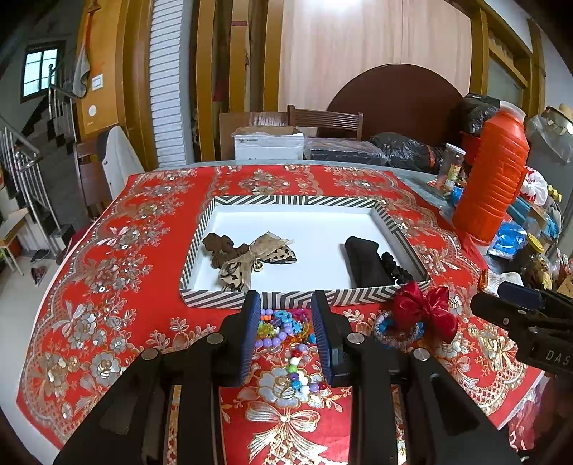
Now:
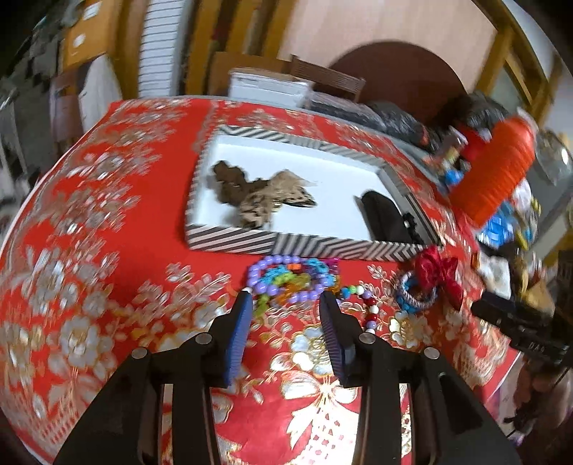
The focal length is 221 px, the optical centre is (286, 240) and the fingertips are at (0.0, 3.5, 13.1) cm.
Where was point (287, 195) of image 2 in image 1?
[270, 255]
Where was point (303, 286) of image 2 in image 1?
[270, 334]
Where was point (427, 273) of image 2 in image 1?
[407, 311]
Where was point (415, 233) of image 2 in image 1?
[399, 271]
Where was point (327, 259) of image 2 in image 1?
[296, 309]
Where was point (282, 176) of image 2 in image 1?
[262, 240]
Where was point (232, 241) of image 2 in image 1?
[216, 299]
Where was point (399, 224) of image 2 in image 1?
[376, 267]
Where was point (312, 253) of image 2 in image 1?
[282, 305]
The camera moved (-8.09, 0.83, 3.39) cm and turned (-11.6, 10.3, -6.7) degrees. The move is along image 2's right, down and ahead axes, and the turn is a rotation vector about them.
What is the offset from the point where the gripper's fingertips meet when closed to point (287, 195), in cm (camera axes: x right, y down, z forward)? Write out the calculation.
Match in image 1: (270, 255)
Lens distortion: small
Without the rotation = (270, 255) rotated by (11.6, -10.3, 6.7) degrees = (230, 205)
Shift in x = 230 - 287 = -57 px
Pixels from centre = 230 - 286 = -56 px
Depth = (focal length × move right - pixels from centre × move ahead) / shift = (221 × (-8.09) - (-56) × 3.39) / (-57) = (-1787.89 - (-189.84)) / (-57) = -1598.05 / (-57) = 28.0 cm
Right of the camera = (x - centre x) × depth / focal length = (287 - 286) × 28.0 / 221 = 0.1 cm
Down from the camera = (y - centre y) × depth / focal length = (195 - 240) × 28.0 / 221 = -5.7 cm
From the fingertips = (right, down, depth) - fingertips = (0.1, -5.7, 28.0) - (0.0, 3.5, 13.1) = (0.1, -9.2, 14.9) cm
Between the fingers? no
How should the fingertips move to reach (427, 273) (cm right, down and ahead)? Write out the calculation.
Match in image 1: (407, 311)
Lens distortion: too large to triangulate
Depth by eye ≈ 22.9 cm
Right of the camera ≈ 17.3 cm
Down from the camera ≈ 4.1 cm
From the fingertips = (right, down, depth) - fingertips = (17.3, 4.1, 22.9) - (0.0, 3.5, 13.1) = (17.3, 0.6, 9.8) cm
Between the fingers? no
